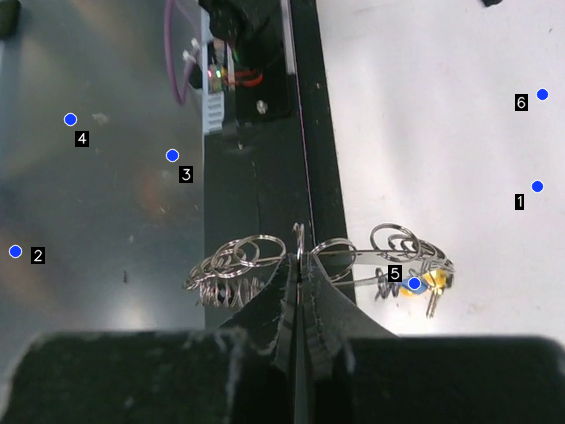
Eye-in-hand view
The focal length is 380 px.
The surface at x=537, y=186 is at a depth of thirty-nine centimetres.
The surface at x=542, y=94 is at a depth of forty-one centimetres.
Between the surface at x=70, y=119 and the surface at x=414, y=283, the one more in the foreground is the surface at x=414, y=283.
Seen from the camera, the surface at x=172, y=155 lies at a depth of fifty centimetres.
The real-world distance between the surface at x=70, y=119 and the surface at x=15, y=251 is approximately nineteen centimetres.
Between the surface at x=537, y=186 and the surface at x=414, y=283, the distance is seventeen centimetres.
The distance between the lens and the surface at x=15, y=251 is fifty-one centimetres.
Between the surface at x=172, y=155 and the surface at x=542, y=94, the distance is forty-five centimetres.
